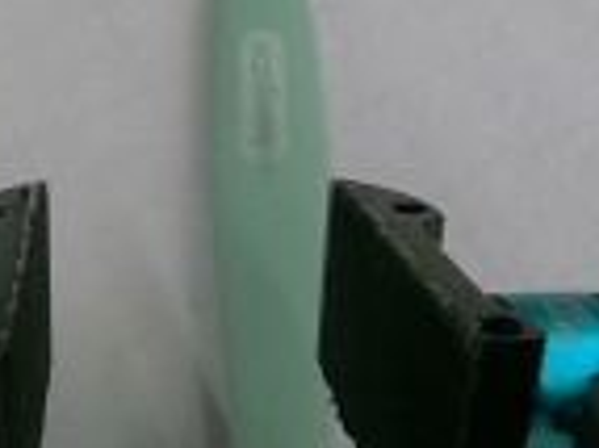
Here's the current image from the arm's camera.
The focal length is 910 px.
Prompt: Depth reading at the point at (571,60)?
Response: 161mm

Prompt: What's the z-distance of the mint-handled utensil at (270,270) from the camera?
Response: 141mm

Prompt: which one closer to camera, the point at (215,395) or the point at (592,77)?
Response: the point at (215,395)

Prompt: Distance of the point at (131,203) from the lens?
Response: 144mm

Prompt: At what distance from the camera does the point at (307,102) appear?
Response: 154mm

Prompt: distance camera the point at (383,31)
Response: 162mm

